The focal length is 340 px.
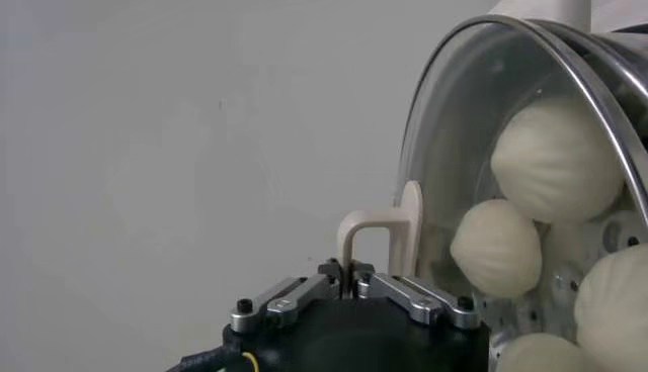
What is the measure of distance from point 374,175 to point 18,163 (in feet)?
1.749

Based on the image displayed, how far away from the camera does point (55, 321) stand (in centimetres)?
52.3

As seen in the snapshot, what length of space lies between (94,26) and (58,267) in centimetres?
36.6

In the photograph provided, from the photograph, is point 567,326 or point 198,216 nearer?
point 567,326

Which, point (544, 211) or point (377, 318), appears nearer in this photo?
point (377, 318)

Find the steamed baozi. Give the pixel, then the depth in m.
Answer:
(496,248), 0.236 m

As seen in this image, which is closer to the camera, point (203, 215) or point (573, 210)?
point (573, 210)

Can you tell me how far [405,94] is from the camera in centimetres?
47.5

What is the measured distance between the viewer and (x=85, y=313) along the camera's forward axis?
52.1 cm

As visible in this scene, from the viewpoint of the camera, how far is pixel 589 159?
17.9cm

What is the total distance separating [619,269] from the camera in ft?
0.455

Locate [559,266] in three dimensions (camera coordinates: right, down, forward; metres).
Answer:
(0.156, 0.050, 0.219)

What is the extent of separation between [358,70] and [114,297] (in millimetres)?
507

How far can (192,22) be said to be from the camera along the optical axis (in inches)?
18.50

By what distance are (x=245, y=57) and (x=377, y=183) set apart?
0.260m

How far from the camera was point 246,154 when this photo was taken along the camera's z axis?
1.600ft

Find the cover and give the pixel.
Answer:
(527,62)

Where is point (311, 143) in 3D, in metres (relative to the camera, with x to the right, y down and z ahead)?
(-0.019, -0.070, 0.485)

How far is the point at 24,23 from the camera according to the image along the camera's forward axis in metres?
0.475
